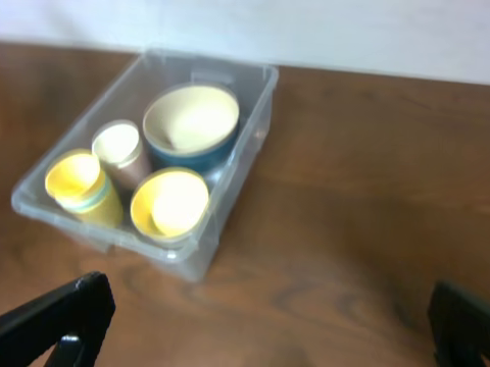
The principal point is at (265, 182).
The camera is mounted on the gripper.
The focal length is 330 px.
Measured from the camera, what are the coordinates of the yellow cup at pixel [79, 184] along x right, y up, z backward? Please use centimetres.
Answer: (-27.8, -0.3, -49.2)
